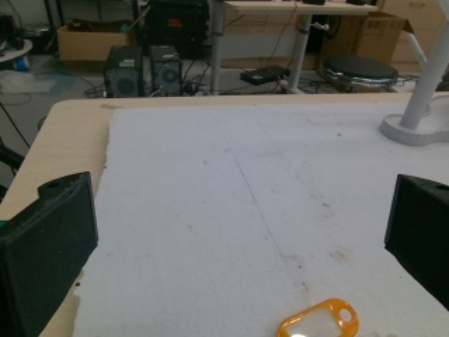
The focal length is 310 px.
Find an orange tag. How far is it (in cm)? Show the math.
Pixel: (320, 319)
Endpoints: (286, 317), (358, 317)
Size in the image = 358 - 286 = 72 px
Real size ≈ 4.0 cm
Distance from the camera = focal length * real size / size in the image = 310 * 4.0 / 72 = 17.2 cm
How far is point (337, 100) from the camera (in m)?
0.514
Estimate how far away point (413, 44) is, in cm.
35.7
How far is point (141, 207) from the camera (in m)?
0.253
